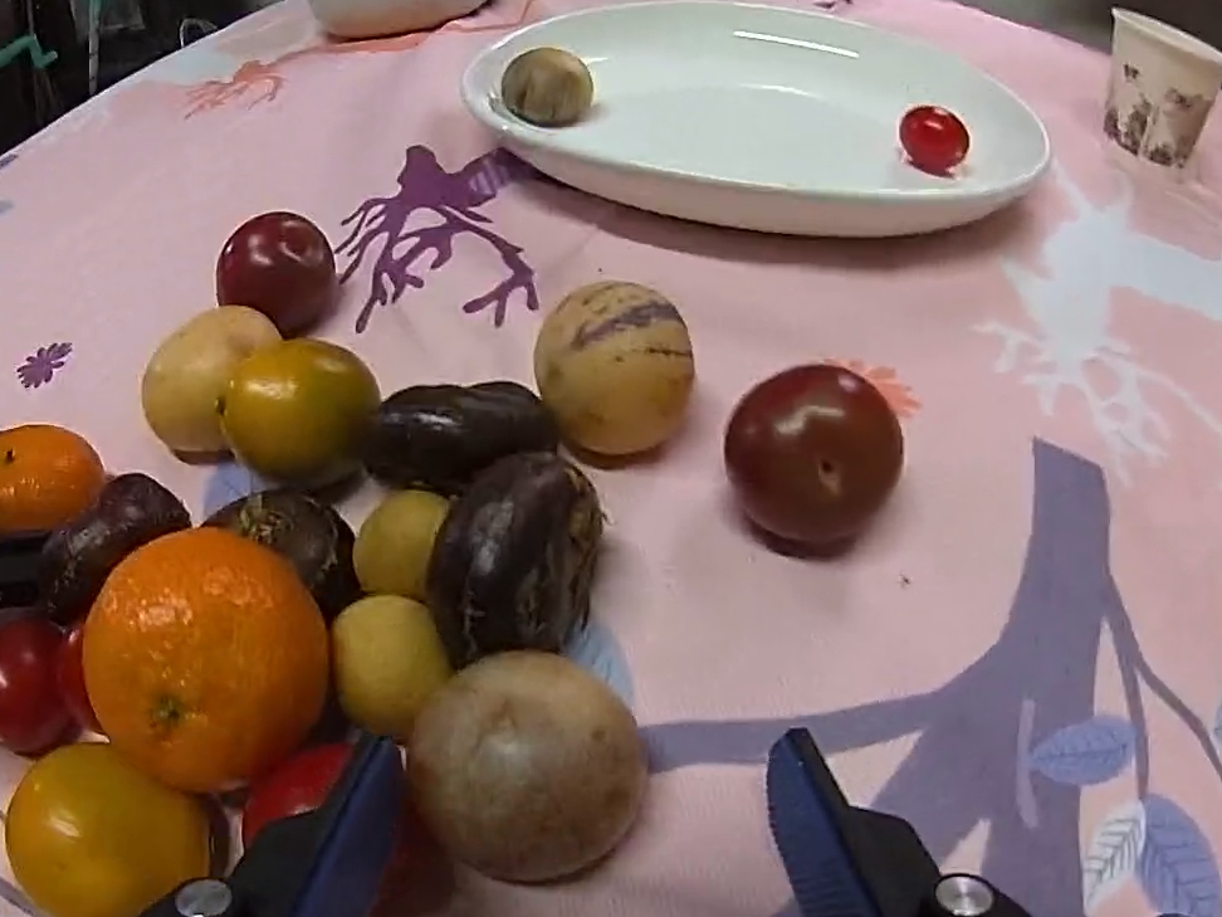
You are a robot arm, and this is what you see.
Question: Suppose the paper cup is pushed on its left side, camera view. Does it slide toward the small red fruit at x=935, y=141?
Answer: no

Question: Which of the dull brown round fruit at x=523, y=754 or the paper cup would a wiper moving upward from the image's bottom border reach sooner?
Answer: the dull brown round fruit

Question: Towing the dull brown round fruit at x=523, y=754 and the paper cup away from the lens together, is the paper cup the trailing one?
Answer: no

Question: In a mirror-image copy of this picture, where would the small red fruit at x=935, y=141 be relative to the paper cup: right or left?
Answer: right

